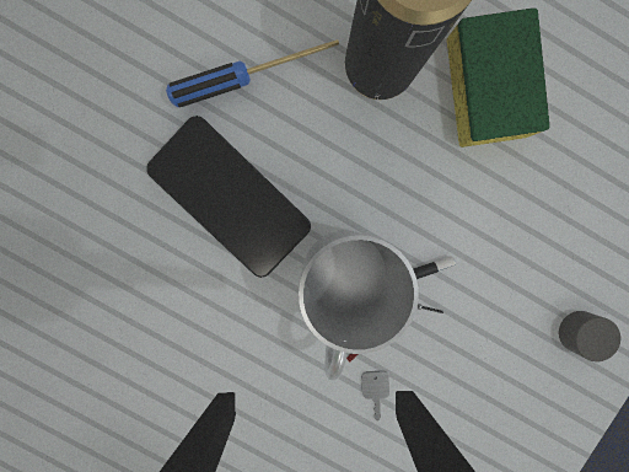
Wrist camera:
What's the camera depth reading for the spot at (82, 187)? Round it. 30 cm
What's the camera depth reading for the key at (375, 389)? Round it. 31 cm
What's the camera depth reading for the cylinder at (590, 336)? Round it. 29 cm
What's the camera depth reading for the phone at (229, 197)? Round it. 29 cm
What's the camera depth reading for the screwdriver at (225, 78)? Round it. 27 cm
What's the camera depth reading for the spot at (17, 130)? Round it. 29 cm
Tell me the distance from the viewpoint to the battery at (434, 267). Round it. 29 cm
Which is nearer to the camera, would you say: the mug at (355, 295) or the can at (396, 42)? the can
